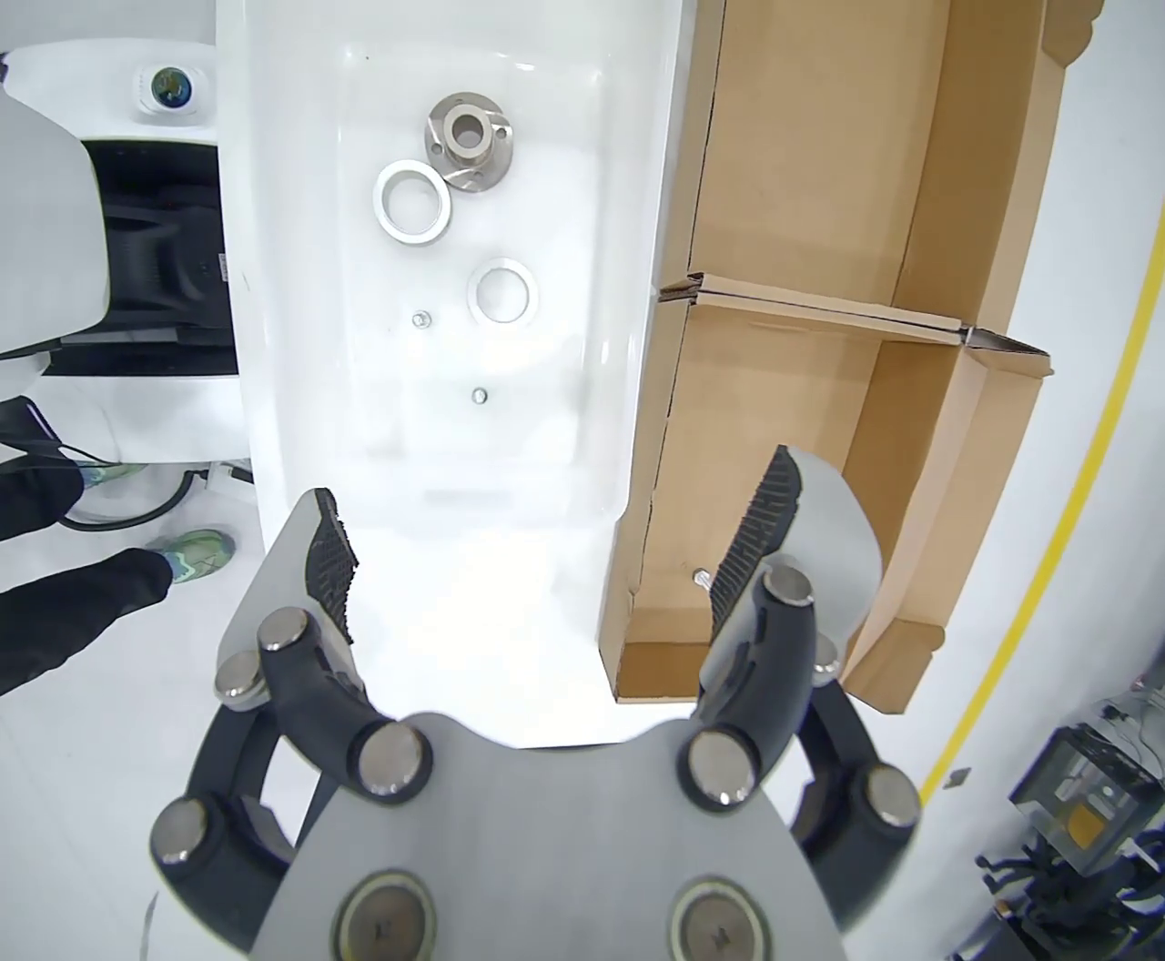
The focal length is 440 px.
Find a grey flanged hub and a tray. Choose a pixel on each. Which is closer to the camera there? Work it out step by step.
Grey flanged hub: pixel (468, 139), depth: about 26.7 cm
Tray: pixel (291, 364), depth: about 30.6 cm
Comparison: 26.7 < 30.6
Closer: grey flanged hub
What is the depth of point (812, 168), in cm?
30.8
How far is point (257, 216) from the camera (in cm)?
27.5
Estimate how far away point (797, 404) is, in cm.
36.7
